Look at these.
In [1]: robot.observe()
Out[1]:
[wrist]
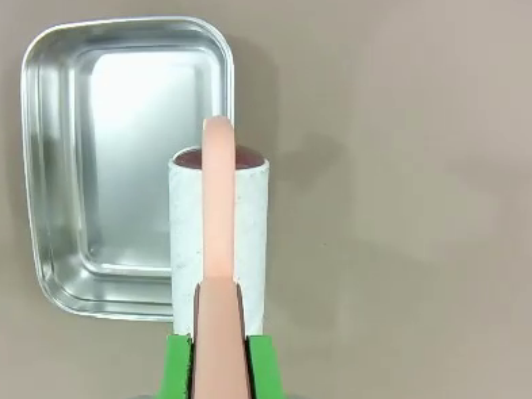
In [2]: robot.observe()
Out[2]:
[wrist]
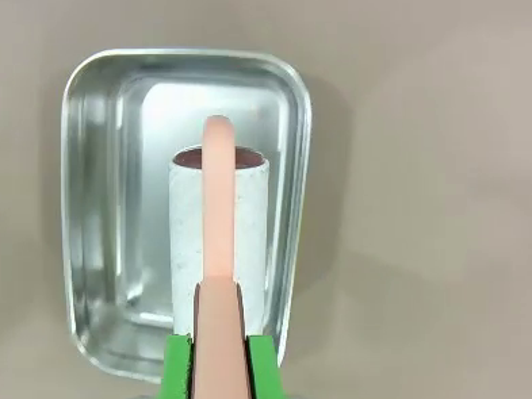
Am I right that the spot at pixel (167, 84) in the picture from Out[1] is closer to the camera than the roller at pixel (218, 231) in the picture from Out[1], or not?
No
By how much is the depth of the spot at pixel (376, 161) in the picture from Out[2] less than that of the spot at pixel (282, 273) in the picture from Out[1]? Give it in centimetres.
6.2 centimetres
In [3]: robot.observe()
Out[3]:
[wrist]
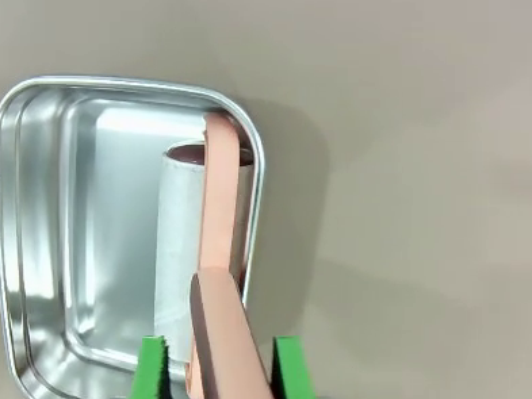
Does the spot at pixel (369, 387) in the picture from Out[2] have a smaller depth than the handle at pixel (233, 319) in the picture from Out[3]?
No
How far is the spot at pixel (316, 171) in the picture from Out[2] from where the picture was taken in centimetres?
Roughly 29.5 centimetres
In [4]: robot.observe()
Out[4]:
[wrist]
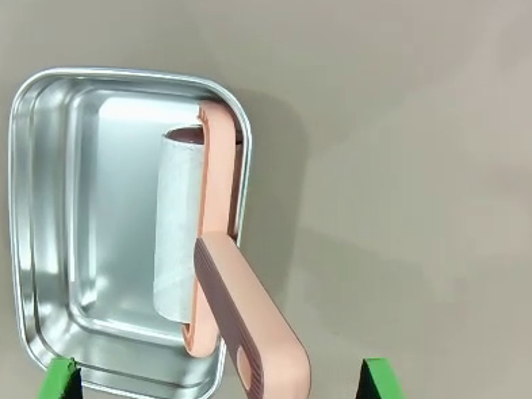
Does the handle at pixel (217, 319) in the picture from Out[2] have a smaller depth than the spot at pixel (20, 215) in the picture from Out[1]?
Yes
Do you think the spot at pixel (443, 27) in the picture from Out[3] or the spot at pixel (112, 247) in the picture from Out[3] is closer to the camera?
The spot at pixel (443, 27) in the picture from Out[3]
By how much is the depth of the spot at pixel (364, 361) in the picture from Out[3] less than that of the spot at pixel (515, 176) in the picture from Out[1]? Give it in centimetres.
6.7 centimetres
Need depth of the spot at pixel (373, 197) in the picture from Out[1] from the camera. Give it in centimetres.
Roughly 34.0 centimetres
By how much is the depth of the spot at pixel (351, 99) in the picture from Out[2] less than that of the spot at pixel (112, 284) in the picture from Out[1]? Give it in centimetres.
4.7 centimetres
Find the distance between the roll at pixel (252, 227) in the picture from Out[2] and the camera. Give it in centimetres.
Roughly 20.1 centimetres
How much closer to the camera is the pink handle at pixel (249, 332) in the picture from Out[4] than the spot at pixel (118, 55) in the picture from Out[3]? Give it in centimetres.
9.4 centimetres
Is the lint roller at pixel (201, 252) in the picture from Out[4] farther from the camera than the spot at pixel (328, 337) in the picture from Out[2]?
No
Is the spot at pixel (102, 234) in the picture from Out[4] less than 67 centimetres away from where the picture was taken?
Yes
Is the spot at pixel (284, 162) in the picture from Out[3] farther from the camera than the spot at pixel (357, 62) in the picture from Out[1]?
No
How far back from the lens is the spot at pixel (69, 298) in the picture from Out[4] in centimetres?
Roughly 31.1 centimetres
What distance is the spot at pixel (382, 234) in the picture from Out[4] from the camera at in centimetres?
Roughly 28.7 centimetres
